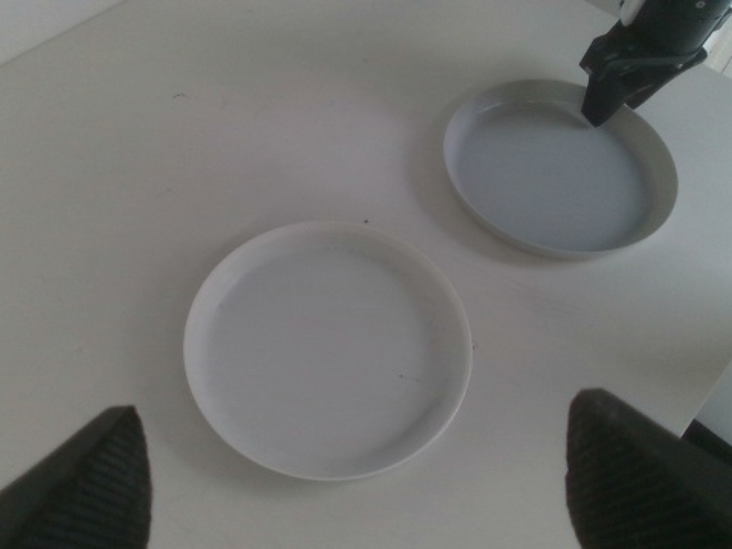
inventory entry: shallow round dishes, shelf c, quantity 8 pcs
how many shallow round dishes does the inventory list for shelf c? the inventory lists 8 pcs.
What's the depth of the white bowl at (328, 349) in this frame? It's roughly 47.7 cm from the lens.
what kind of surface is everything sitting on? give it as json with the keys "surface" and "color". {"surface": "flat tabletop", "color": "white"}
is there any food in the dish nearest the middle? no, it's empty.
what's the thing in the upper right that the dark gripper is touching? it's a shallow round grey dish with a low rim.
